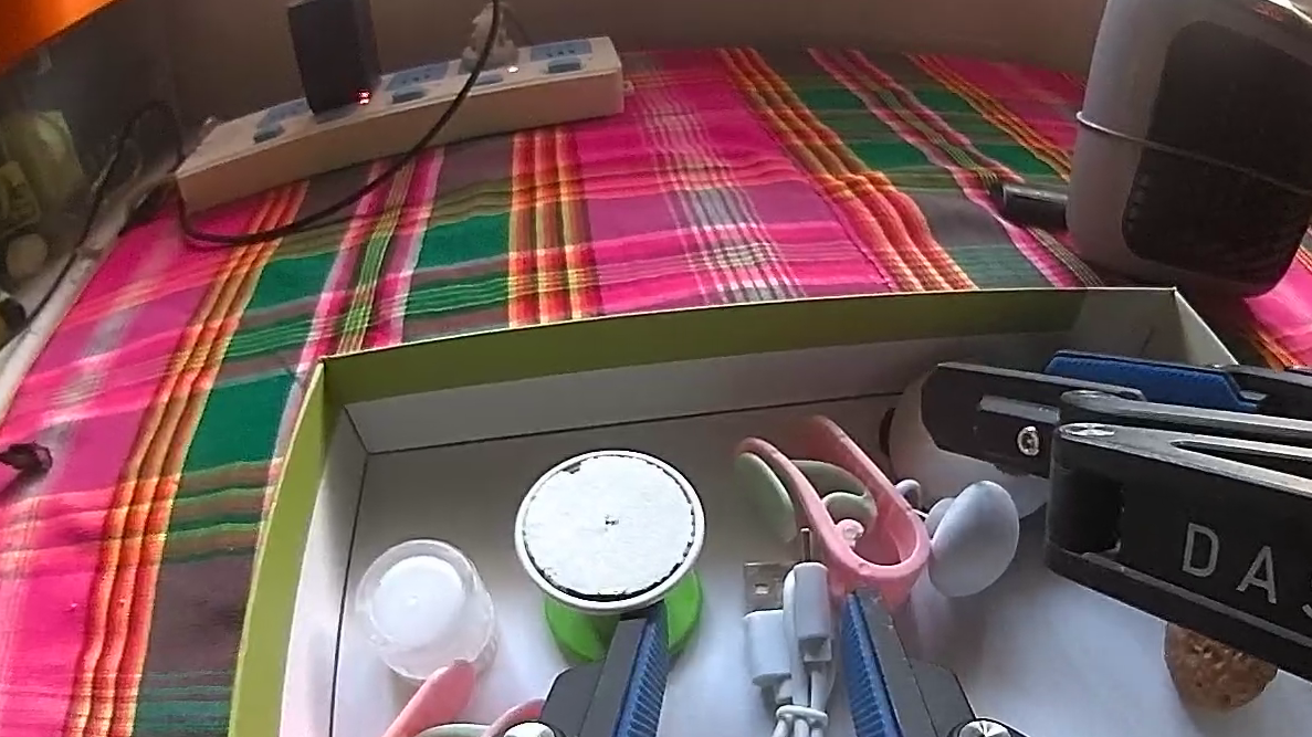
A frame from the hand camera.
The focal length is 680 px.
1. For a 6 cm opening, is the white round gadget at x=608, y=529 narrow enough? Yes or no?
yes
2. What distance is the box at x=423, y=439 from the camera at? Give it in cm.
approx. 15.9 cm
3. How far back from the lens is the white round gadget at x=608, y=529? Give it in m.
approx. 0.116 m
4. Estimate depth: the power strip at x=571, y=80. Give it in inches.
approx. 11.6 in
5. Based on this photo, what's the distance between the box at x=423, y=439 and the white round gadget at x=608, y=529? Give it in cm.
approx. 7.4 cm
